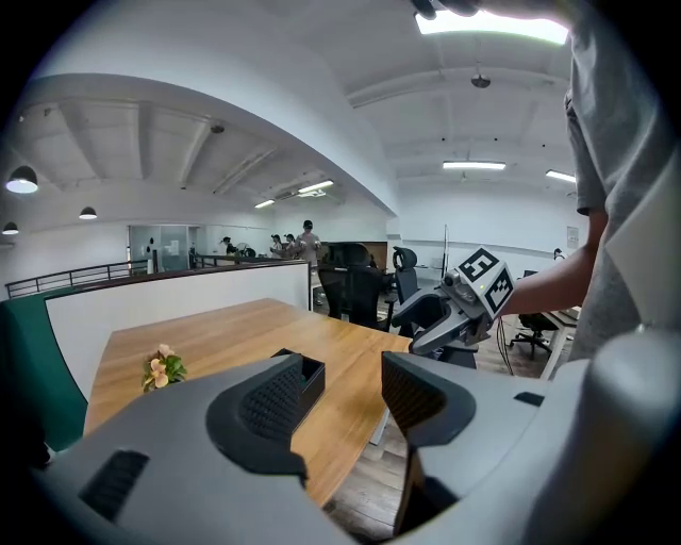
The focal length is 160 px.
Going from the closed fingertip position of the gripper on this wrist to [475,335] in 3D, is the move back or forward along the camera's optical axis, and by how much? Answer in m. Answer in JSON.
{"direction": "forward", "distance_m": 0.097}

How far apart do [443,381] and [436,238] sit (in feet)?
14.88

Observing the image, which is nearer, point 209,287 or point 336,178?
point 209,287

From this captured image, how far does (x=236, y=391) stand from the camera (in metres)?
0.06

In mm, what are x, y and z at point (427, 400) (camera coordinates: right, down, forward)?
(45, 66, 63)

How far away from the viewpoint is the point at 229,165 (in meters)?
3.48

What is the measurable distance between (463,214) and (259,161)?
5427 millimetres

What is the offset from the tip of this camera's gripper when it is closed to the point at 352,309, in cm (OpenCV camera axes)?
(8.9, 23.1, 109.9)

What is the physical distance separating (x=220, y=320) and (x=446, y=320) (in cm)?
94.7

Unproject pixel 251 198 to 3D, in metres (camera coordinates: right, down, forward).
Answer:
(-3.481, -2.913, 5.506)

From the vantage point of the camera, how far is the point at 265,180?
457.9 cm

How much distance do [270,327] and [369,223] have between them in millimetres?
4556

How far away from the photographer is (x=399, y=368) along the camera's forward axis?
0.292 feet

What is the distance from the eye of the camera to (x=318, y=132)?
4.742 feet

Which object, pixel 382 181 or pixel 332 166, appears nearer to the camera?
pixel 332 166

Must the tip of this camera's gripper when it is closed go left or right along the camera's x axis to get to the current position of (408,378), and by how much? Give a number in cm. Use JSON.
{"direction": "right", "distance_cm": 3.2}

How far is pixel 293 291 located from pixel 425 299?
1.26 metres

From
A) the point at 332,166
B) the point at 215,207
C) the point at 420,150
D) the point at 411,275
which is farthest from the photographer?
the point at 215,207

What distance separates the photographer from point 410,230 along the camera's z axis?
4140mm

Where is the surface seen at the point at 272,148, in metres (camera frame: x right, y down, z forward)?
(-1.581, -2.922, 3.047)

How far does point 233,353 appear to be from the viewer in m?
0.47

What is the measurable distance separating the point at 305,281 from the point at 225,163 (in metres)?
4.60

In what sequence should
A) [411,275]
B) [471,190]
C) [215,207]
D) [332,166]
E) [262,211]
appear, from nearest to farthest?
[411,275], [332,166], [471,190], [215,207], [262,211]

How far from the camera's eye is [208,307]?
0.80 metres

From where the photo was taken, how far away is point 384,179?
10.481 ft

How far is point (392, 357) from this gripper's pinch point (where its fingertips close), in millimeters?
30

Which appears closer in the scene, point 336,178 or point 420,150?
point 336,178
